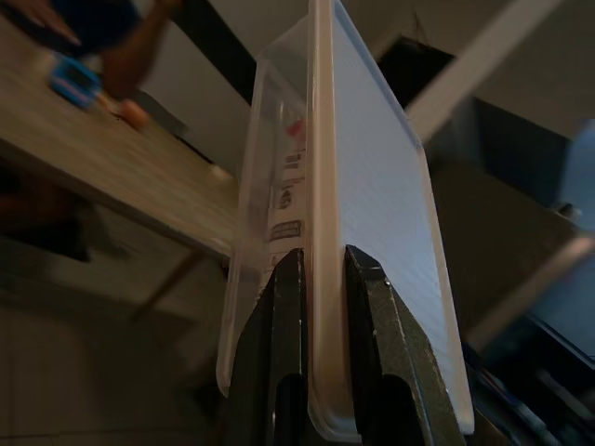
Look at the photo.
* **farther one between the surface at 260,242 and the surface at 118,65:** the surface at 118,65
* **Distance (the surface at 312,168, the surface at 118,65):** 95 centimetres
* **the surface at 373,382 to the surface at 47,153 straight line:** 50 centimetres
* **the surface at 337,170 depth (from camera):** 12 centimetres
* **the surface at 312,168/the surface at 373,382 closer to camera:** the surface at 373,382
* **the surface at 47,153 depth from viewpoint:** 44 centimetres
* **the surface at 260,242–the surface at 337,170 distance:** 4 centimetres
